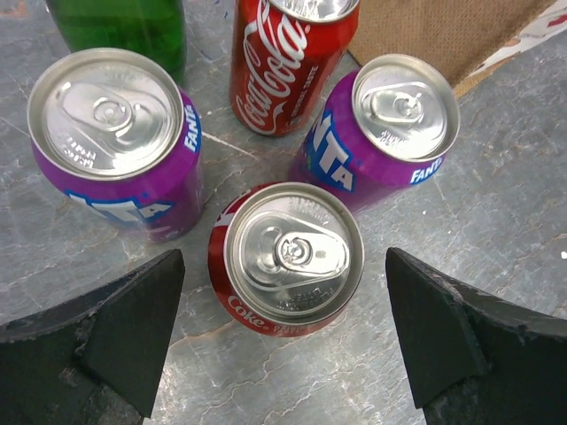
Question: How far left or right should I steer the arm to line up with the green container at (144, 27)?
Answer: Left: 70 mm

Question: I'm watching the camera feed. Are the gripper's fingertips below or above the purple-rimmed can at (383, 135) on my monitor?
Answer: Below

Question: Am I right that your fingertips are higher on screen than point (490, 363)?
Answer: Yes

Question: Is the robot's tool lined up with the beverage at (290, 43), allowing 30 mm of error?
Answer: No

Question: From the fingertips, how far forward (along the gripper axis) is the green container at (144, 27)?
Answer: 103 mm

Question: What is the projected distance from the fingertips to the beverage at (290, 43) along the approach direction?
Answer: 86 mm

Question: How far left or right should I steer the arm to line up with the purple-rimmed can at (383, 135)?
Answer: Right: 44 mm

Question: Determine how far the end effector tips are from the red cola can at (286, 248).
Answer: 18 mm

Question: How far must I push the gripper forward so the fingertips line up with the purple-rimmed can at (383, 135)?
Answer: 42 mm

